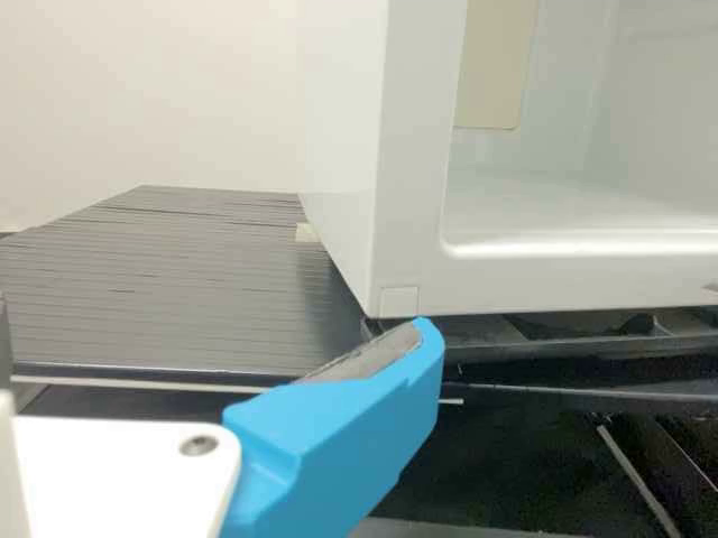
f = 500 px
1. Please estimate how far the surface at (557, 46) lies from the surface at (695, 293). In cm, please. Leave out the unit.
30.2
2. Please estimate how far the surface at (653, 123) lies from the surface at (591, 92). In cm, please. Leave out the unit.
7.9
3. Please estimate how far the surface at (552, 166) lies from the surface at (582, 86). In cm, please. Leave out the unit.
7.9
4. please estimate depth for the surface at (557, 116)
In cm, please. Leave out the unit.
50.3
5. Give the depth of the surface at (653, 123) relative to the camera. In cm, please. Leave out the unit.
43.9
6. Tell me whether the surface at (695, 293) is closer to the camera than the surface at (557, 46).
Yes.
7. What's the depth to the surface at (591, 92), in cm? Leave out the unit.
49.7
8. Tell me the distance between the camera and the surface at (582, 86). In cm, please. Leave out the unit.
49.5
